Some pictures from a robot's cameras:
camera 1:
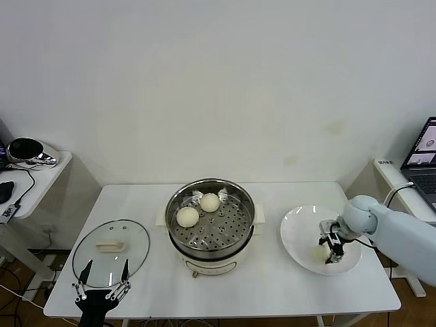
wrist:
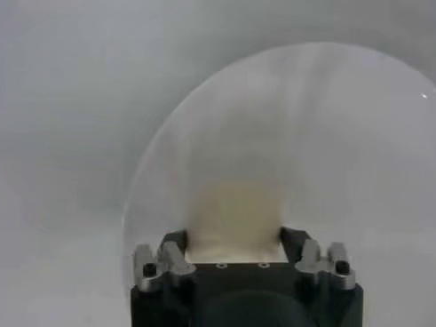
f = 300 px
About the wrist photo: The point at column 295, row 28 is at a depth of 24.2 centimeters.
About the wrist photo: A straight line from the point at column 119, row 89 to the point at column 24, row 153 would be 8.7 centimeters long.
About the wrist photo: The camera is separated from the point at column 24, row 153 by 22.7 centimeters.
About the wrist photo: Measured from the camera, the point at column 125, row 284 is 23.7 centimeters away.
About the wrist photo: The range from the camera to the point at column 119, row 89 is 23.1 centimeters.
